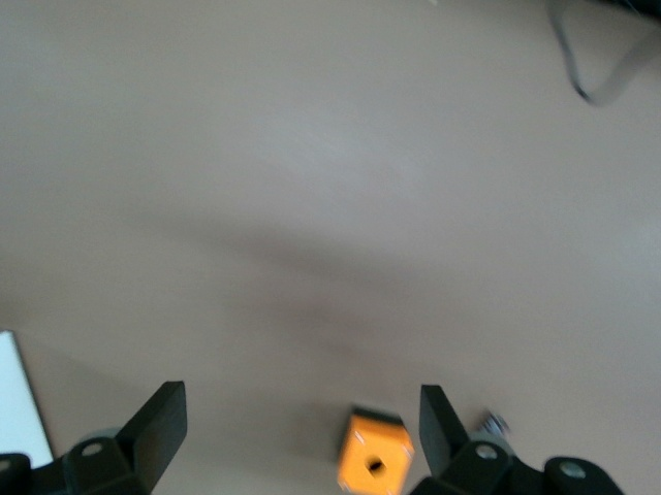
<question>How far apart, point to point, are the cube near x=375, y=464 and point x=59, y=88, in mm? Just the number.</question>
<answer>599</answer>
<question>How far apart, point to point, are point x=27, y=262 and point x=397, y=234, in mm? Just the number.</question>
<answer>472</answer>
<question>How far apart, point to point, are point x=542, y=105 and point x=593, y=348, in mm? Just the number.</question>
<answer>324</answer>
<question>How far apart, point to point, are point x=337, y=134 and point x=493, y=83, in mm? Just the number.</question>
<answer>198</answer>
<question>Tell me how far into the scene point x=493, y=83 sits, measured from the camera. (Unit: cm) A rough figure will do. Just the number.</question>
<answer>48</answer>
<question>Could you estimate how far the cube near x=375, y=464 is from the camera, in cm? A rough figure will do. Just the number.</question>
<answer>49</answer>
